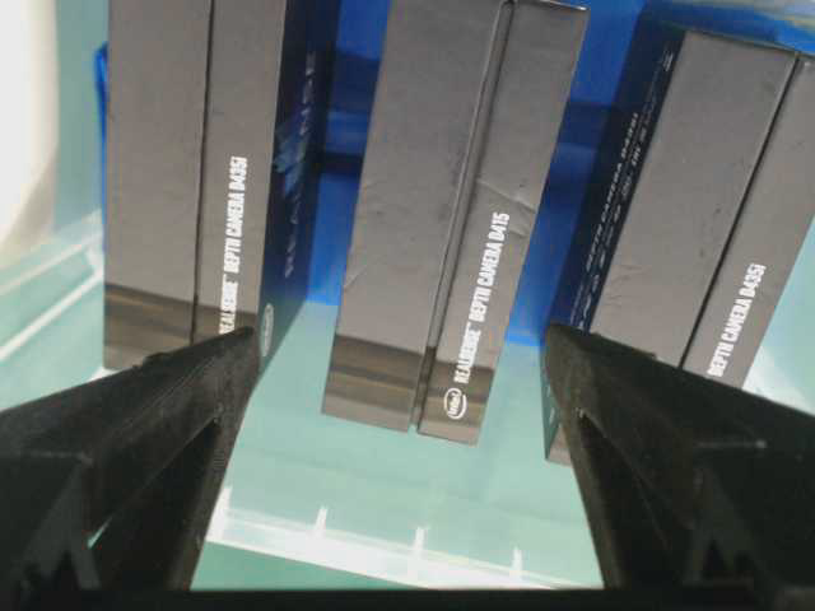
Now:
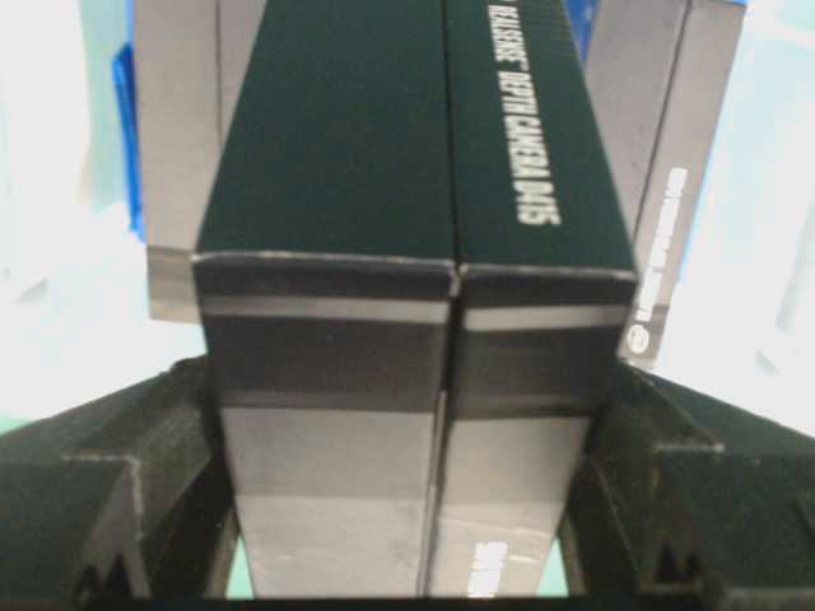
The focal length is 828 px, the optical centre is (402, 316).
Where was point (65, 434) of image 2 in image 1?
on the gripper
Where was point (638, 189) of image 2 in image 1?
[703, 282]
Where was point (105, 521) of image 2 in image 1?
on the gripper
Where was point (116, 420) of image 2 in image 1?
on the gripper
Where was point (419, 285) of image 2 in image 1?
out of view
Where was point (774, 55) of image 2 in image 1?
out of view
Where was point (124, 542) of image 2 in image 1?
on the gripper
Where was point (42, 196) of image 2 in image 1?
out of view
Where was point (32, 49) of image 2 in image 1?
out of view
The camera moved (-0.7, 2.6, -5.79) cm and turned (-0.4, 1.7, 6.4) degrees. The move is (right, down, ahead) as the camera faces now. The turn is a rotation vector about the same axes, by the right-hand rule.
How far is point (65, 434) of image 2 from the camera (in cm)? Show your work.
Same point in image 1: it moves with the camera, so can't triangulate
Depth ≈ 9.8 cm
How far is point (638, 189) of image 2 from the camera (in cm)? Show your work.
Same point in image 1: (703, 282)
Lens distortion: small
With the camera's turn undone = (703, 282) rotated by (0.4, -1.7, -6.4) degrees = (670, 245)
Parallax in y = 245 - 189 = 56 px
Pixels from centre = 245 - 316 = -71 px
Depth = (focal length × move down - pixels from centre × move ahead) / parallax = (828 × 2.6 - (-71) × (-5.79)) / 56 = (2152.8 - 411.09) / 56 = 1741.71 / 56 = 31.1 cm
